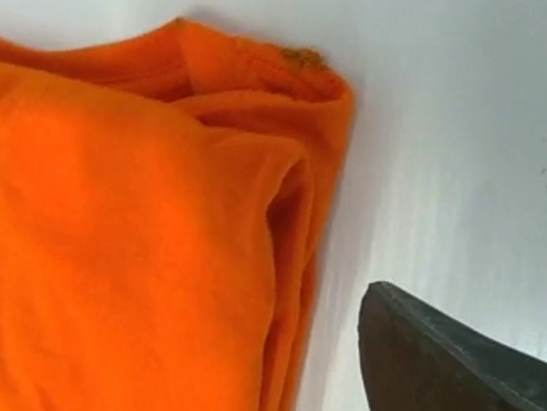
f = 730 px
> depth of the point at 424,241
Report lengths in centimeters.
~20.7 centimeters
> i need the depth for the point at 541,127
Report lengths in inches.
~7.5 inches
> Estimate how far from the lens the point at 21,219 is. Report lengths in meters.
~0.245 meters
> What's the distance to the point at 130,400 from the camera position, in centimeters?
~24.0 centimeters
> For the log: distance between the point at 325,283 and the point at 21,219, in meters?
~0.107 meters
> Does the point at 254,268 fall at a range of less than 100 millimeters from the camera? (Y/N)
N
